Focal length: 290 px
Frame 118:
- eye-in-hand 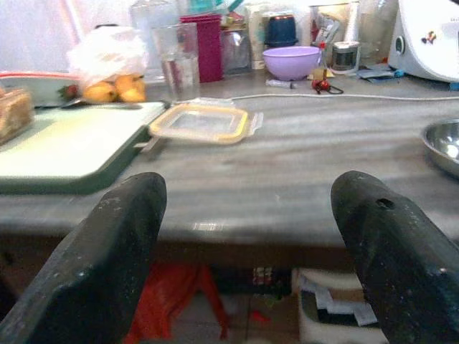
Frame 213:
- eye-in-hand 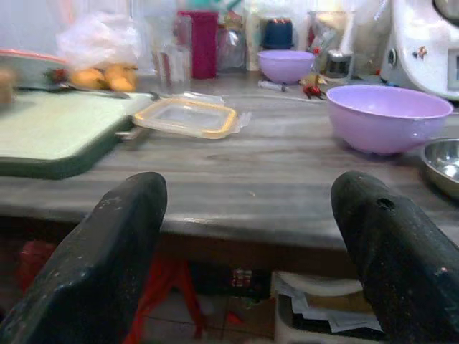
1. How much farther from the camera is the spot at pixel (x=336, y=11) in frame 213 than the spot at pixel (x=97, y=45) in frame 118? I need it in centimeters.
13.7 centimeters
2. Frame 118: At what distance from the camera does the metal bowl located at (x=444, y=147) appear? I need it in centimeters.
about 31.0 centimeters
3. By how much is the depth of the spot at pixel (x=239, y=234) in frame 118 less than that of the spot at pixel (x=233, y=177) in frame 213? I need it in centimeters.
5.5 centimeters
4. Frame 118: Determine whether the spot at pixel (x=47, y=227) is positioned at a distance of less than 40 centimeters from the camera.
yes
